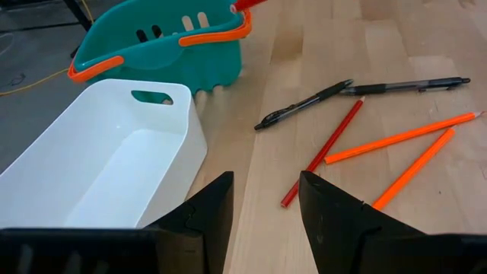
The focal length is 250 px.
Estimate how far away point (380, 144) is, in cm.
25.5
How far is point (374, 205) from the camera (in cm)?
22.0
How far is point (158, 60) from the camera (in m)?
0.283
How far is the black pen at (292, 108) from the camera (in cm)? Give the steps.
Actual span ~ 14.2 cm
Edges: (254, 127), (352, 80)
Span in pixels = sqrt((352 - 254)**2 + (127 - 80)**2) = 109 px
Depth = focal length * actual span / span in pixels = 250 * 14.2 / 109 = 32.6 cm
